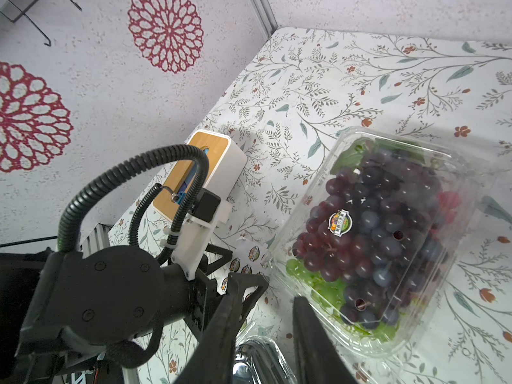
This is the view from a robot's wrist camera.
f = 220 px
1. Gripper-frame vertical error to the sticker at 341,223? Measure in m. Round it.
Move 0.04 meters down.
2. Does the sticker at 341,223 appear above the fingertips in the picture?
Yes.
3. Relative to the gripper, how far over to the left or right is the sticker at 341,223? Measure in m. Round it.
0.07 meters right, more or less.
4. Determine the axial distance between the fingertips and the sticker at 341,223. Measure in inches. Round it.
Still 4 inches.
